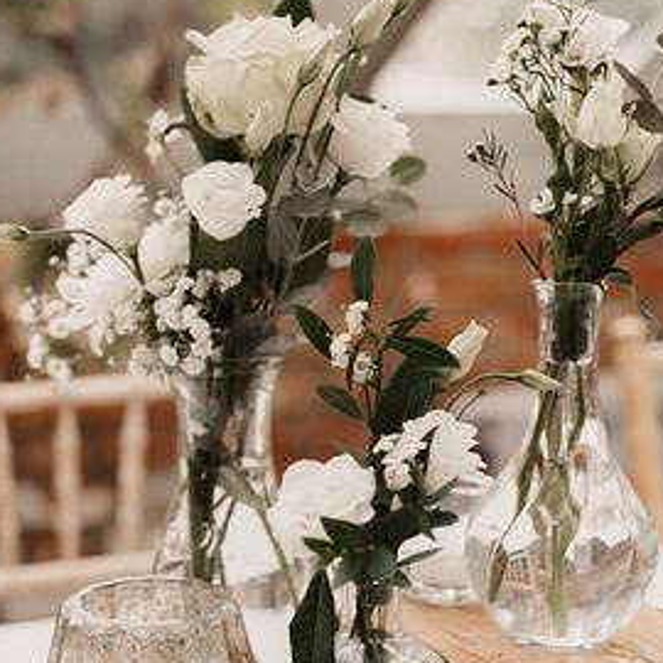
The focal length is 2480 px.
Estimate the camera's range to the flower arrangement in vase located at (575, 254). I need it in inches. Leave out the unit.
38.0
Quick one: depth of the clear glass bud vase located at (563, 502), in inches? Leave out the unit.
39.0
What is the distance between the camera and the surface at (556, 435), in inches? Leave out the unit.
39.0
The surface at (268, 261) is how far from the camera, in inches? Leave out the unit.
38.9
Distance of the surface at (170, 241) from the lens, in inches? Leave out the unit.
38.4
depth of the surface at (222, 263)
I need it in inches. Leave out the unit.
38.3
